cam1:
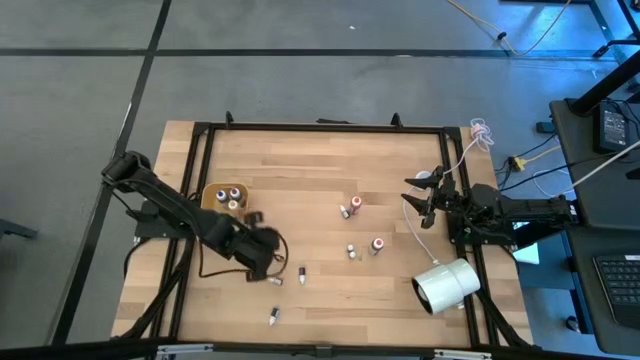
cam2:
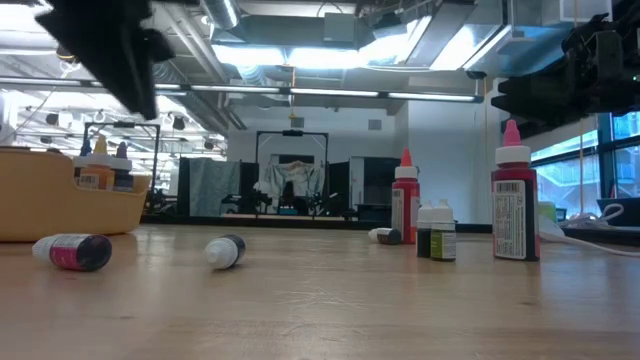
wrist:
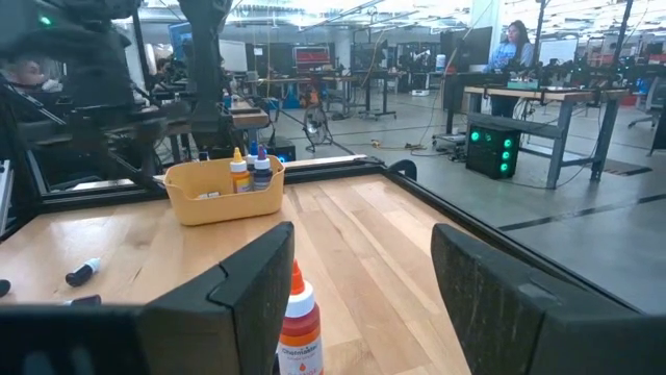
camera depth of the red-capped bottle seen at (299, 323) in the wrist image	0.24m.
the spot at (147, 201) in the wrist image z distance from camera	0.70m.
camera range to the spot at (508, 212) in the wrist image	2.65m.
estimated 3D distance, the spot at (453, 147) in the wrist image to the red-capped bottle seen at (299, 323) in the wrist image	4.24m.
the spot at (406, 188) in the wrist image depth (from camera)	0.72m.
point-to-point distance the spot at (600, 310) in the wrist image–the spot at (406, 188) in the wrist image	0.67m.
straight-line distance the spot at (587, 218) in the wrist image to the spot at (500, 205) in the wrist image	0.61m.
